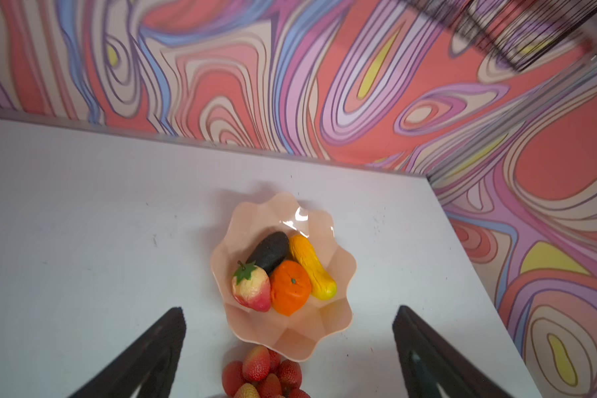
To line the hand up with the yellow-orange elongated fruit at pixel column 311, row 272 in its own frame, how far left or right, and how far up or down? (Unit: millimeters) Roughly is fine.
Right: 49 mm, then down: 196 mm.
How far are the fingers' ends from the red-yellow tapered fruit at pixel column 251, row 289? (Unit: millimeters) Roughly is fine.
237 mm.
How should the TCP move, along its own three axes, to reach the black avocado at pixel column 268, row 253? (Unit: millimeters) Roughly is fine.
Left: 25 mm, then down: 165 mm, then forward: 237 mm.
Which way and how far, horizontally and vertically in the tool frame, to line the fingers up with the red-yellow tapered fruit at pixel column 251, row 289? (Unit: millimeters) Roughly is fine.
Left: 45 mm, then down: 165 mm.
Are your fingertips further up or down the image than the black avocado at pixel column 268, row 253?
Down.
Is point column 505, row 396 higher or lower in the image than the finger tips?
Lower.
